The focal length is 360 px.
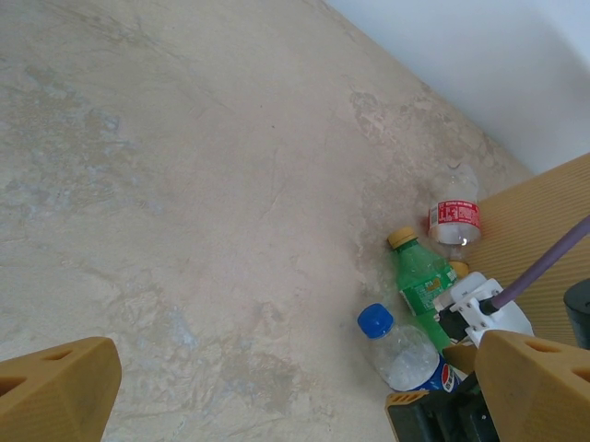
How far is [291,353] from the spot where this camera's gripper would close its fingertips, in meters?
0.236

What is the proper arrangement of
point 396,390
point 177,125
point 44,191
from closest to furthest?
point 44,191
point 177,125
point 396,390

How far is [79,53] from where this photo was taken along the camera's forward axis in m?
0.292

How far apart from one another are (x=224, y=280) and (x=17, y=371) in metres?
0.229

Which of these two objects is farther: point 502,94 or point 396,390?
point 502,94

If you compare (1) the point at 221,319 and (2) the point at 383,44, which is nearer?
(1) the point at 221,319

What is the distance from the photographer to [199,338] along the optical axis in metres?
0.275

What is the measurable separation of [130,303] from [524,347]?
0.246 metres

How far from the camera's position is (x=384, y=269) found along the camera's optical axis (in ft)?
1.346

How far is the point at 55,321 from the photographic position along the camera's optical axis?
0.229 m

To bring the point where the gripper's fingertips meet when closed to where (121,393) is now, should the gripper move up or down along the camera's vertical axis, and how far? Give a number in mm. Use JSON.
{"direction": "down", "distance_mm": 82}

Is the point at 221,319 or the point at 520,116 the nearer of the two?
the point at 221,319

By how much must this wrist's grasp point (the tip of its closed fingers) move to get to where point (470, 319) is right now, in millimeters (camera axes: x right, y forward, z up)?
(121, 149, -34)

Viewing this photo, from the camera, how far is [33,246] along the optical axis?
0.771 ft

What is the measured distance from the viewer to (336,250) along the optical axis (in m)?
0.380

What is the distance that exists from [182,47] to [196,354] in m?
0.285

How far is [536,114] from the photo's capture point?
634mm

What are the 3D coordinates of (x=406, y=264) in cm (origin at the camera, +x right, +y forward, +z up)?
(12.9, 40.5, -5.2)

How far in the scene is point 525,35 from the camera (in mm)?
525

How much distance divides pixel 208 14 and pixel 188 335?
1.079ft

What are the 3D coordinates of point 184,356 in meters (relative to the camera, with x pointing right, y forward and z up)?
(-0.079, 0.265, -0.103)

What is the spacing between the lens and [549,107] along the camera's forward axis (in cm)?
61.7

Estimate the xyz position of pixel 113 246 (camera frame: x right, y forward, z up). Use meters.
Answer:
(-0.130, 0.262, -0.020)

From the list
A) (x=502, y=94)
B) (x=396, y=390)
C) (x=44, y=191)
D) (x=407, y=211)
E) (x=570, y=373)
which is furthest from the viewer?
(x=502, y=94)

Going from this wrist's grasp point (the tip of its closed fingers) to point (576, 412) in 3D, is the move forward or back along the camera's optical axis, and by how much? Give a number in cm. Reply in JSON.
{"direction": "back", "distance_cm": 3.2}

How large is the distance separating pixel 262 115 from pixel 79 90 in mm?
169

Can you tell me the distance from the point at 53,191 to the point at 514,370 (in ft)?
0.927
